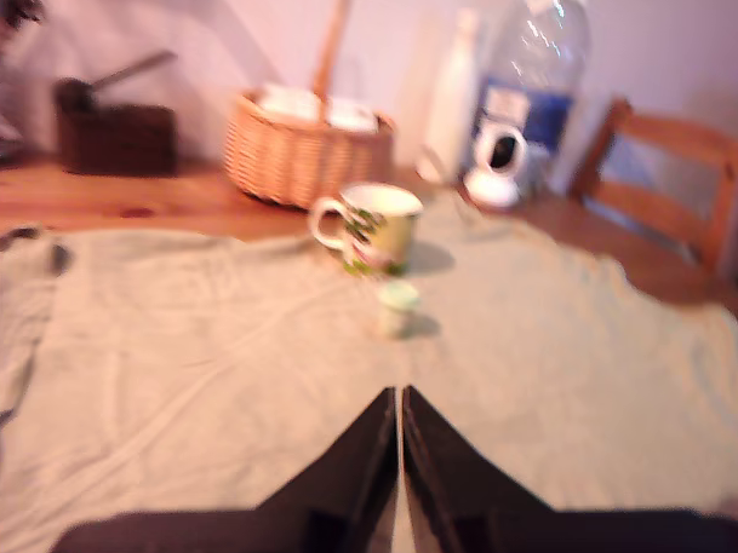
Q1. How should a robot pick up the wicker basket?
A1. Grip its tall arched handle and lift it straight up, keeping it level so the contents don't spill.

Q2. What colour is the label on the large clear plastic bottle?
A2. Blue and white

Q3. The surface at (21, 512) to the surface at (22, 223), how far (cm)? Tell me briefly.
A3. About 36.3 centimeters, straight-line.

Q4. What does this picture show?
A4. A blurry view from above a gripper shows a cloth-covered wooden table with a floral mug, a small pale cylindrical object, a wicker basket, bottles and a dark box, with a wooden chair to the right.

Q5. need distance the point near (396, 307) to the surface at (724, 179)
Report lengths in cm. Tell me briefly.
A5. About 59.4 centimeters.

